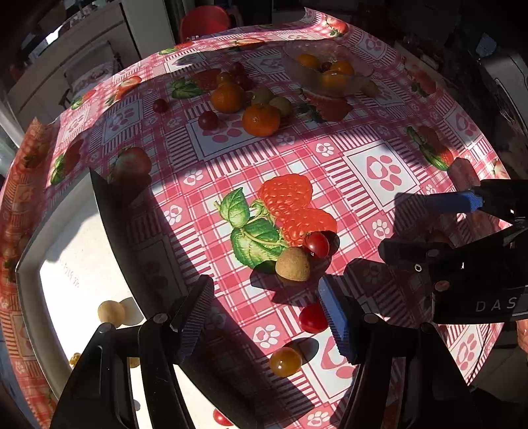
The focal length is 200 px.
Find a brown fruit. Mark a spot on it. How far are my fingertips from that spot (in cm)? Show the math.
Where the fingertips would meet: at (265, 278), depth ≈ 13.1 cm
Brown fruit: at (292, 265), depth ≈ 12.8 cm
Ahead = object depth - fingertip depth = 12.8 - 13.1 = -0.3 cm
Right of the fingertips ≈ 1.7 cm
Down from the fingertips ≈ -0.9 cm
Total distance = sqrt(ahead^2 + right^2 + down^2) = sqrt((-0.3)^2 + 1.7^2 + (-0.9)^2) = 1.9 cm
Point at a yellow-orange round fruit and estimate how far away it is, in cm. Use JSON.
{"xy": [261, 119], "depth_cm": 17.1}
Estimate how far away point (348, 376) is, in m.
0.120
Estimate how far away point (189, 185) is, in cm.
17.4
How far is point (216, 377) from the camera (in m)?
0.121
